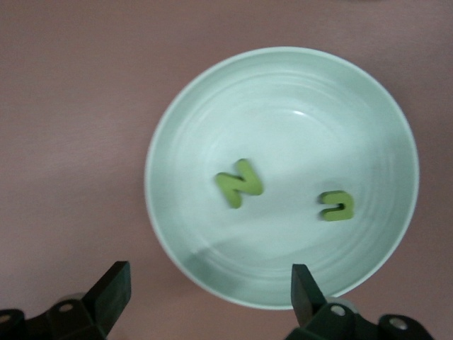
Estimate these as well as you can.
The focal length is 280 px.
Operator: Left or right: which way does the pale mint green round plate at [153, 177] travel to reach the green foam U-like letter in this shot?
Robot: Right
Operator: Moving the gripper 0.02 metres ahead, are its fingertips left short of the pale mint green round plate at [153, 177]?
Robot: Yes
